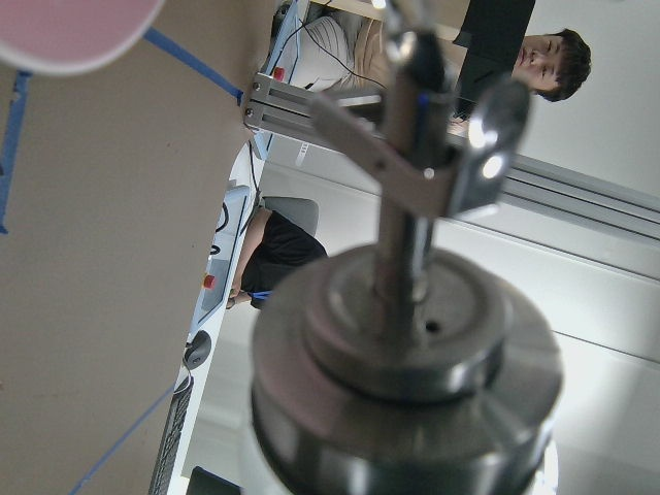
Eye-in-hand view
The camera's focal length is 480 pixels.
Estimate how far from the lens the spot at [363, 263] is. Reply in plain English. The spot at [363, 263] sits 15cm from the camera.
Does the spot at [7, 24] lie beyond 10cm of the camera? No
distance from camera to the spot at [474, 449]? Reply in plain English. The picture puts the spot at [474, 449] at a depth of 11cm.
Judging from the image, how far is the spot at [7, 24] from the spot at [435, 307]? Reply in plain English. Measured in 3D, the distance from the spot at [7, 24] to the spot at [435, 307] is 11cm.
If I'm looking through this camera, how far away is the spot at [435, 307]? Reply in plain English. From where the picture was taken, the spot at [435, 307] is about 13cm away.
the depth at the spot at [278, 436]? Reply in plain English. The estimated depth of the spot at [278, 436] from the camera is 13cm.
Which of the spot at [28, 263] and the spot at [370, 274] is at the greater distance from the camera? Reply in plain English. Comparing the spot at [370, 274] and the spot at [28, 263], the more distant object is the spot at [28, 263].
